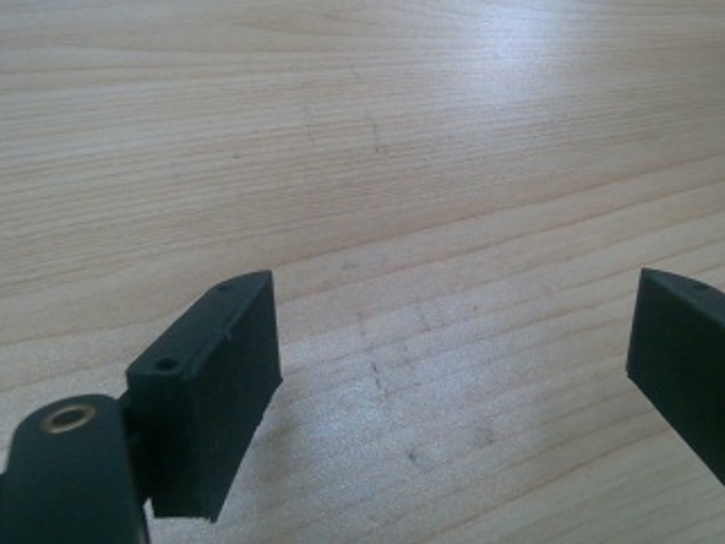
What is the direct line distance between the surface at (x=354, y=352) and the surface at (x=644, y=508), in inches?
Roughly 3.1 inches.
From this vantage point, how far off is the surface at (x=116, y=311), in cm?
About 13.0 centimetres.
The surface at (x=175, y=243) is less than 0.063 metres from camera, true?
no
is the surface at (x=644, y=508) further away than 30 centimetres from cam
no
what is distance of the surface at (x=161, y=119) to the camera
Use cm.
Approximately 16.2 centimetres.
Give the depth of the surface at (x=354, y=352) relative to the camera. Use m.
The depth is 0.127 metres.
